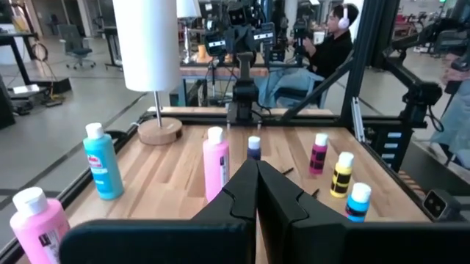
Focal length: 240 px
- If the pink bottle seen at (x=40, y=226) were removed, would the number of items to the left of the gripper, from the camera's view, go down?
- yes
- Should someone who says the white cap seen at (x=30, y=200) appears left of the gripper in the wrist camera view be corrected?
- no
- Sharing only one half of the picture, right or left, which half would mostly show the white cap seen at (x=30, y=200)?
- left
